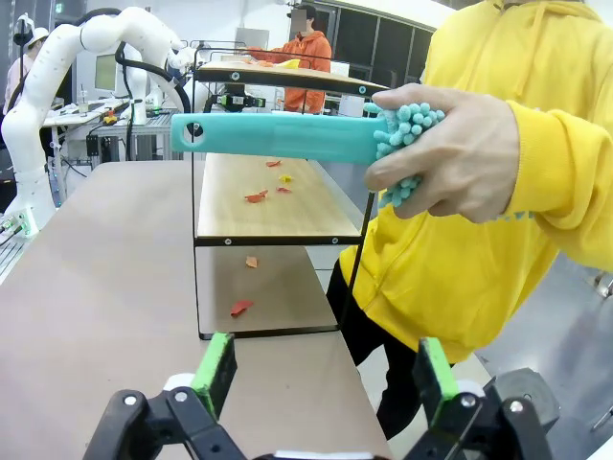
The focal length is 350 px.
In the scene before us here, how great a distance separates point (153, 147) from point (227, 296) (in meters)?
2.63

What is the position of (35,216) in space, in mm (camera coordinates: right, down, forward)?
(-803, -64, 805)

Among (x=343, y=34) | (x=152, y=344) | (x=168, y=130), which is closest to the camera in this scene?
(x=152, y=344)

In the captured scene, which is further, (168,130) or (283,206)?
(168,130)

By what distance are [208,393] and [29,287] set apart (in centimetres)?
58.0

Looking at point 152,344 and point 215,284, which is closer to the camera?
point 152,344

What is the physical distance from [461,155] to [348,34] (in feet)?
16.06

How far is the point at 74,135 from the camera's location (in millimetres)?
2179

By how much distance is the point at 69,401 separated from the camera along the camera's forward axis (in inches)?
12.31

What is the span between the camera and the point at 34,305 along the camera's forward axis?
1.419 ft

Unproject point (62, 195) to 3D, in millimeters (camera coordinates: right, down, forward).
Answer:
(-1894, -333, 2215)

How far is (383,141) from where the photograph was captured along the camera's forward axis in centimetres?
23.4

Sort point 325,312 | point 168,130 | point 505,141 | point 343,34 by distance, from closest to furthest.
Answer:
point 505,141, point 325,312, point 168,130, point 343,34

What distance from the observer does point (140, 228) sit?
0.68 meters

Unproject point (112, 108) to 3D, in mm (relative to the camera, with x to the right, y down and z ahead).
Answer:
(-1580, -1055, 2385)

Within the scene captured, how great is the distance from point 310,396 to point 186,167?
0.87 m

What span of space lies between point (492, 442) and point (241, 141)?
0.22m

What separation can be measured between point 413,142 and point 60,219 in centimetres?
79.0

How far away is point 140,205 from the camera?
775 mm

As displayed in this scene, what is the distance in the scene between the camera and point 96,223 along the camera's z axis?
2.218 feet

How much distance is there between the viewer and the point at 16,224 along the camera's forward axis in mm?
775

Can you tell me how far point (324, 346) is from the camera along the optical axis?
46.7cm

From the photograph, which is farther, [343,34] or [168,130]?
[343,34]
